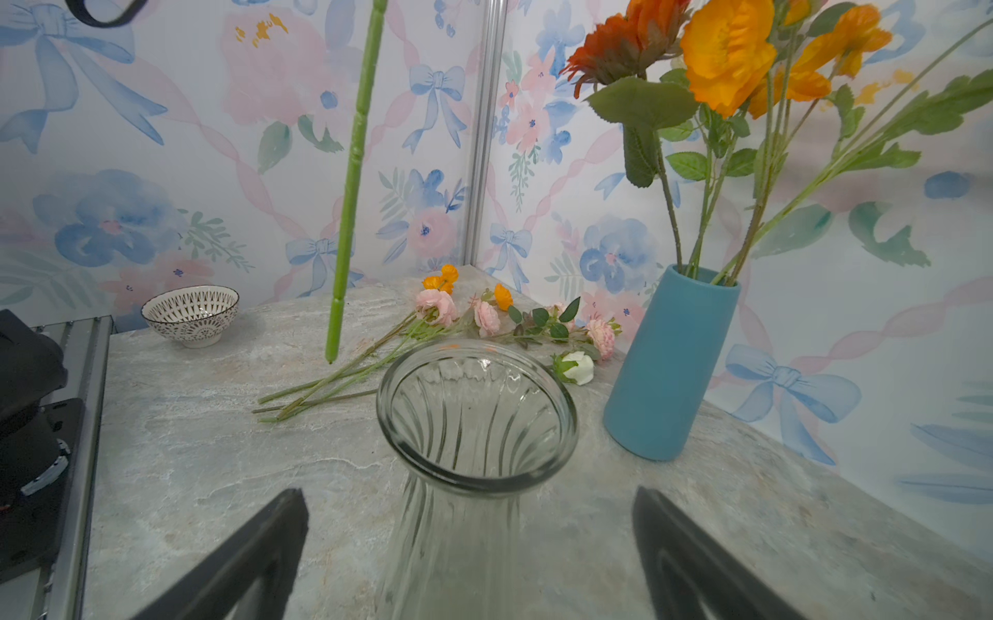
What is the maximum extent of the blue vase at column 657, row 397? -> Measured end to end, the blue vase at column 657, row 397 is approximately 222 millimeters.
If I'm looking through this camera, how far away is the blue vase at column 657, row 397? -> The blue vase at column 657, row 397 sits 401 millimeters from the camera.
